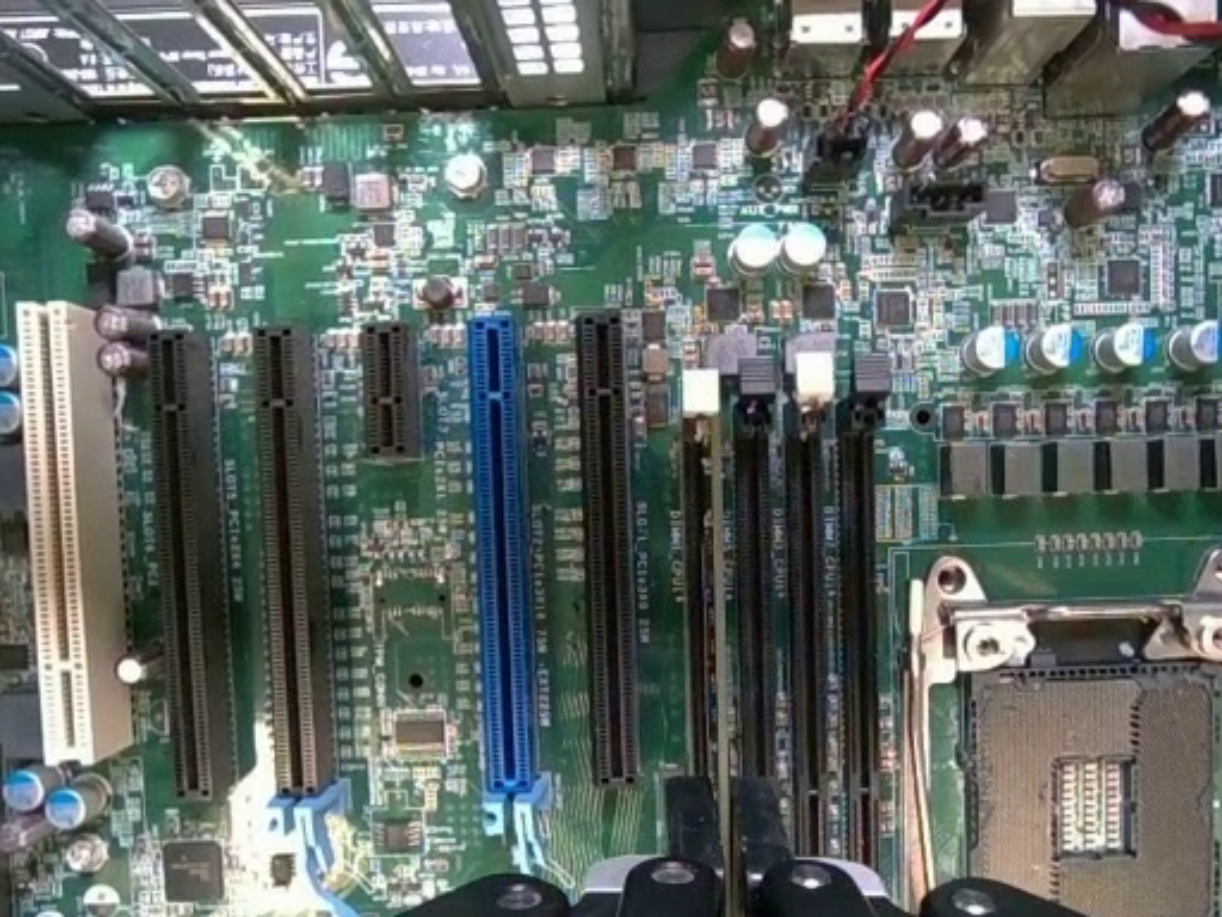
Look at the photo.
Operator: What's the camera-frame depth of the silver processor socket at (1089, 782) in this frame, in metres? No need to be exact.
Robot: 0.19 metres
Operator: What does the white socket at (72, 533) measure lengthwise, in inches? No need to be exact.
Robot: 3 inches
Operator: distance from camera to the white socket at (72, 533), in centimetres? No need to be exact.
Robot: 17 centimetres
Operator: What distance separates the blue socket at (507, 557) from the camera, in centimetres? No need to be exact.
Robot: 18 centimetres
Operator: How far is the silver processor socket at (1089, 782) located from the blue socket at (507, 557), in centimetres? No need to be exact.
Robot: 12 centimetres
